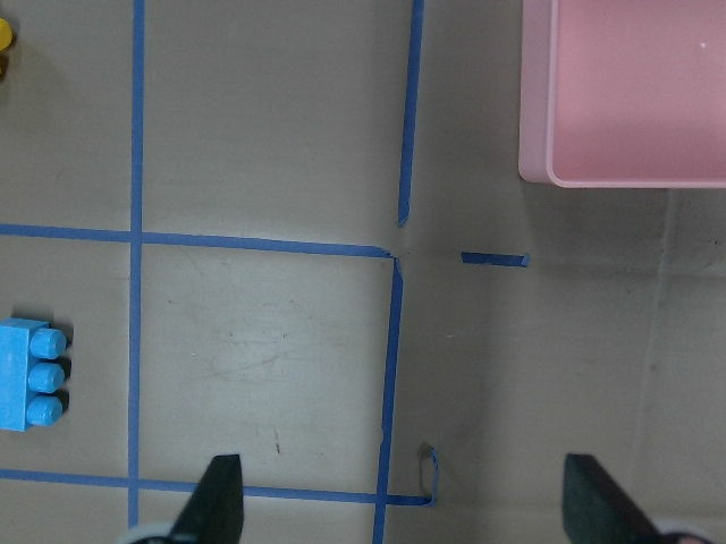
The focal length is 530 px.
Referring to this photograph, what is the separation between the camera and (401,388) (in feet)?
1.628

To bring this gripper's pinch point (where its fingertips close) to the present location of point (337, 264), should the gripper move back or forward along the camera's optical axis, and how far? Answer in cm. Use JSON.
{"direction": "forward", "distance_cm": 32.1}

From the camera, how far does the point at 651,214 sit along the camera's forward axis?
475mm

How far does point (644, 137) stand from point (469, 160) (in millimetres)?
155

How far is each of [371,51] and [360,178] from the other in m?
0.109

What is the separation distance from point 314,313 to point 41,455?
0.301m

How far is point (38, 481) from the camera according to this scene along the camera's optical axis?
51.0 cm

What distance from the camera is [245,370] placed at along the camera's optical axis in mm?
495

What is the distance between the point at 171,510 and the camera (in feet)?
1.681

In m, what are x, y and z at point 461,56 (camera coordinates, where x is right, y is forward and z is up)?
(0.083, 0.457, 0.190)

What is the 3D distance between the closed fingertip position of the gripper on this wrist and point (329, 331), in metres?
0.333

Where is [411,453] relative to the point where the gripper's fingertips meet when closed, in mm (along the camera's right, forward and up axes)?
(31, 344, -115)

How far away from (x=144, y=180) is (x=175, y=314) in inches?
4.90

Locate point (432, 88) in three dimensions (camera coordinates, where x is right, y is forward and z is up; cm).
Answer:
(5.8, 46.1, 16.3)

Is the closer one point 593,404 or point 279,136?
point 279,136

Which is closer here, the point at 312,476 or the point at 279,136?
the point at 279,136

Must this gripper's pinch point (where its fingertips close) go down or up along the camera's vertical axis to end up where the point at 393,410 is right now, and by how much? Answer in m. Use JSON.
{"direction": "down", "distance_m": 0.072}

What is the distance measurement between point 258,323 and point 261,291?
0.030 m

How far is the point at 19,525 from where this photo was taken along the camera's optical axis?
20.31 inches

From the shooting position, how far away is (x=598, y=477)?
0.129 meters

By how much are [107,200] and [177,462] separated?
0.842ft

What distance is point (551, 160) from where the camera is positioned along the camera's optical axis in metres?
0.371

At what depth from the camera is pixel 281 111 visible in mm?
464

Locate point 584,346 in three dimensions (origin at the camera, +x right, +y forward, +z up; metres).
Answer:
(0.204, 0.490, -0.067)
